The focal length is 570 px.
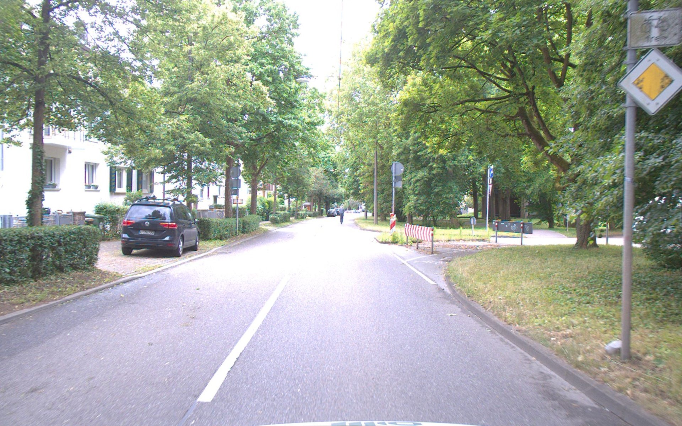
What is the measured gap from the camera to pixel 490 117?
24.0 m

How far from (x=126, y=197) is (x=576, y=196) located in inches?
1131

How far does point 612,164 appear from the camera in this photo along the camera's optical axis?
286 inches

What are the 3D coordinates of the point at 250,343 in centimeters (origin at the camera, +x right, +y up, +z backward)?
(-110, -147, -661)

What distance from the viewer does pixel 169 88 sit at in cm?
2199

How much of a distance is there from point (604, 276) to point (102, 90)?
438 inches

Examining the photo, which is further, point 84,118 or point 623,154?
point 84,118

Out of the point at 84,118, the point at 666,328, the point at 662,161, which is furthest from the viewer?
the point at 84,118

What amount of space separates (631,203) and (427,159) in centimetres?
3422

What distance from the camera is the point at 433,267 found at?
52.1ft

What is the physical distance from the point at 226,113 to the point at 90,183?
1121cm

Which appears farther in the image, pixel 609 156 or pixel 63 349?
pixel 609 156

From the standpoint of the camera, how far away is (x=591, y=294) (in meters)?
8.89

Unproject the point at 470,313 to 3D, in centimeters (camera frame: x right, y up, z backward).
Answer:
(190, -152, -878)

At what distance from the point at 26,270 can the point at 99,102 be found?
192 inches

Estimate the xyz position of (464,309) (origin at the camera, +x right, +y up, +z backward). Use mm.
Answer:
(1882, -1514, -9161)

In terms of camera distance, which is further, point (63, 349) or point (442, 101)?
point (442, 101)

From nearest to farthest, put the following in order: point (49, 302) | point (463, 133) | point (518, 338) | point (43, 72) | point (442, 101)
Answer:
point (518, 338)
point (49, 302)
point (43, 72)
point (442, 101)
point (463, 133)

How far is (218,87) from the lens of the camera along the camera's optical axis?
21.1m

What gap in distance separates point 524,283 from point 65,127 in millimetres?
10239

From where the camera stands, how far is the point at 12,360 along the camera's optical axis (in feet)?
18.6

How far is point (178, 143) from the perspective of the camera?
2042 centimetres

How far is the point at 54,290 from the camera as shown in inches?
377
